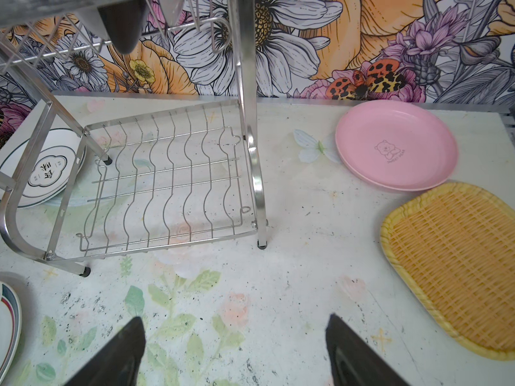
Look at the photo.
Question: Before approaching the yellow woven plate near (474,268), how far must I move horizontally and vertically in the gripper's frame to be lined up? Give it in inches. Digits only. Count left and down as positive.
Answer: [-13.2, 4.7]

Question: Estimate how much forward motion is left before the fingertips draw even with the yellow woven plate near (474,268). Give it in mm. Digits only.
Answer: 165

